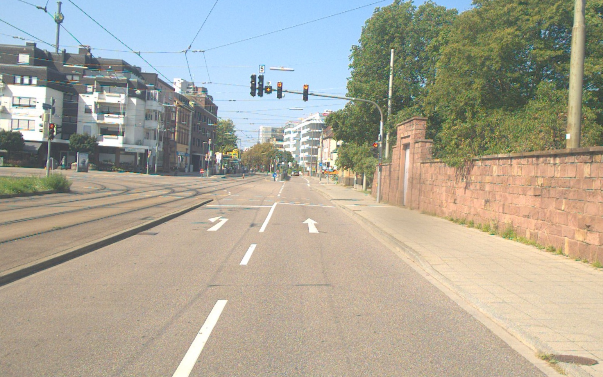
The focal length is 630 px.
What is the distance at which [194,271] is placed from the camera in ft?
32.0

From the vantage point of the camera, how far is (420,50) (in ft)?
145

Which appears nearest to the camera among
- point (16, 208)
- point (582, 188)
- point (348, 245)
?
point (582, 188)

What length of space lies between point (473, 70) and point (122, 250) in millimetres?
26797

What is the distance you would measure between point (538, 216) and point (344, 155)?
5867cm

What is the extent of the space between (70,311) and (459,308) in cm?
432

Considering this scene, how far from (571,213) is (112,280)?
826 centimetres

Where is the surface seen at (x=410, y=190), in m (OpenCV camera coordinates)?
(4.85, 0.08, 27.81)

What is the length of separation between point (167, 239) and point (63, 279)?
536 cm

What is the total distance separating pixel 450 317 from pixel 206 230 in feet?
34.5

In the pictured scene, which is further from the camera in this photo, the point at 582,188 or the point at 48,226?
the point at 48,226

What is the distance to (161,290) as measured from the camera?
8208mm

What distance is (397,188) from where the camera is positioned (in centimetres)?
3148

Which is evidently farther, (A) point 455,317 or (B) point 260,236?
(B) point 260,236

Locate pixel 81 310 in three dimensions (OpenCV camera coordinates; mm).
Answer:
(-2392, 1267, 7044)

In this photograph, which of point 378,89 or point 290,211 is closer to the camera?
point 290,211

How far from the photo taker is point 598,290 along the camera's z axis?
832 centimetres

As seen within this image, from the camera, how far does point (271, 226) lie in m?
17.8

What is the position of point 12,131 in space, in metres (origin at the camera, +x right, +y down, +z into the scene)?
(-35.20, -6.60, 78.72)

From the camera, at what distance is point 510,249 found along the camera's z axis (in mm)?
12220

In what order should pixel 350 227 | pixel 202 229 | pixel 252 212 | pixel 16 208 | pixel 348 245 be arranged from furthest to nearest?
pixel 252 212 > pixel 16 208 > pixel 350 227 > pixel 202 229 > pixel 348 245

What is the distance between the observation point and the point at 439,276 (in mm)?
9581

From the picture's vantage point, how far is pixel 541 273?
9.64 meters
